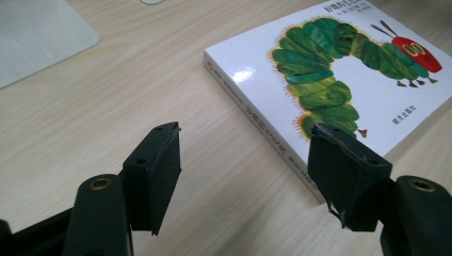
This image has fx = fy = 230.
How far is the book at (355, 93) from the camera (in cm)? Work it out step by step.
Real size ≈ 13.0 cm
Edges: (288, 14), (399, 145)
Size in the image = √((399 - 288)² + (145 - 14)²) = 172 px
Distance = focal length · real size / size in the image = 230 · 13.0 / 172 = 17.4 cm
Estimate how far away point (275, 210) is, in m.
0.124
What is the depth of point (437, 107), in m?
0.158
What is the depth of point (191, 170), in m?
0.133
